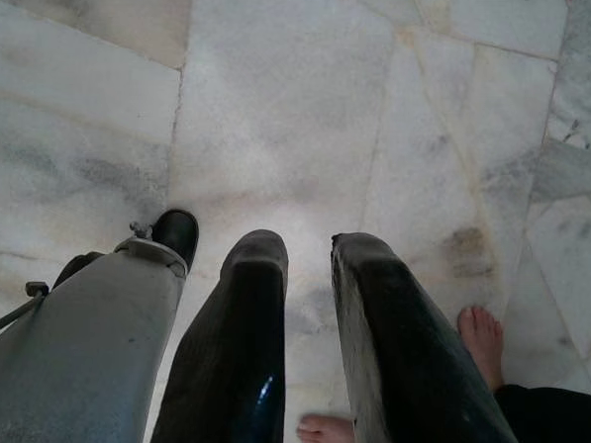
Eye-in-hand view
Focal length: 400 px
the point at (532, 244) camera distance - 75.2 cm
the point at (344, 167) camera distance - 65.9 cm
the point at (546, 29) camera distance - 68.9 cm
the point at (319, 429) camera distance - 70.1 cm
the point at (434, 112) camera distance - 67.2 cm
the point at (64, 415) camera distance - 12.4 cm
